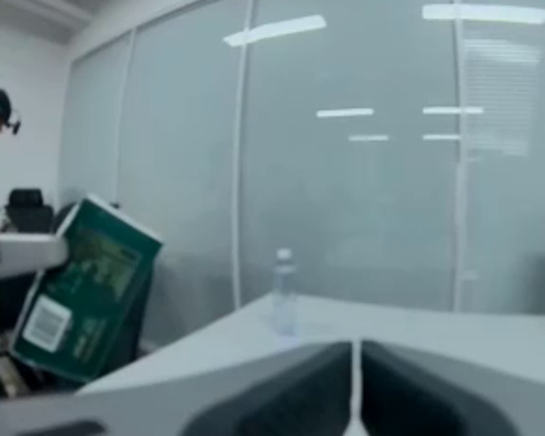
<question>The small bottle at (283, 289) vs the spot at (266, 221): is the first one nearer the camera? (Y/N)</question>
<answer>Y</answer>
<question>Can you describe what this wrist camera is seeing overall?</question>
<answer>The view shows an indoor room with a white table in front of tall frosted glass panels that reflect ceiling lights. A clear bottle stands on the table, and a green package with a barcode label is tilted at the left. Dark gripper fingers show at the bottom edge.</answer>
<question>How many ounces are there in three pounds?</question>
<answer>48 ounces</answer>
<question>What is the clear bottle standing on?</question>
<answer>It is standing on the white table.</answer>
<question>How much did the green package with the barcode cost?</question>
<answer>Can't tell from the photo.</answer>
